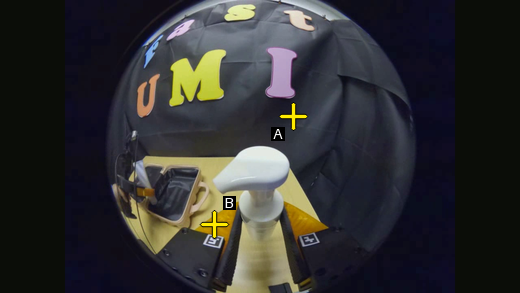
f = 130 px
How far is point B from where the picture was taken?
9.3 cm.
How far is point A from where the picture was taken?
71.2 cm.
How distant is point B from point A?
74.5 cm.
